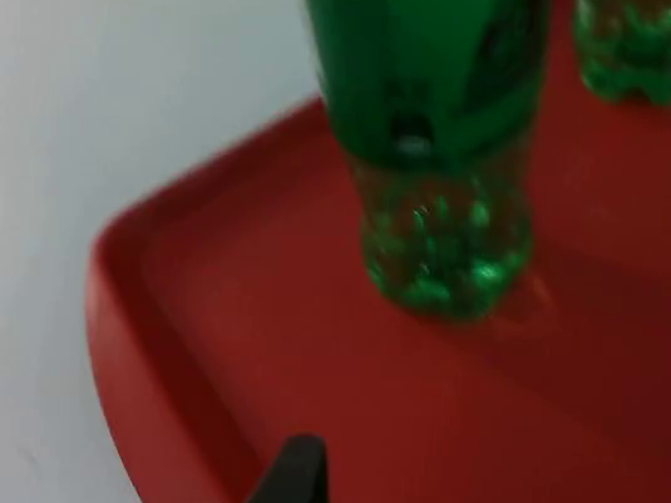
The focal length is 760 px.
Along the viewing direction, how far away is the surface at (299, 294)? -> 0.306 m.
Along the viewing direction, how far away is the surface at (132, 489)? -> 0.277 m.
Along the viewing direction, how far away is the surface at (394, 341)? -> 0.286 m.
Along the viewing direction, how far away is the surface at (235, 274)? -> 0.318 m.
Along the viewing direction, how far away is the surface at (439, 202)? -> 0.228 m.
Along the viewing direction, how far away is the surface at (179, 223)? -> 0.335 m.
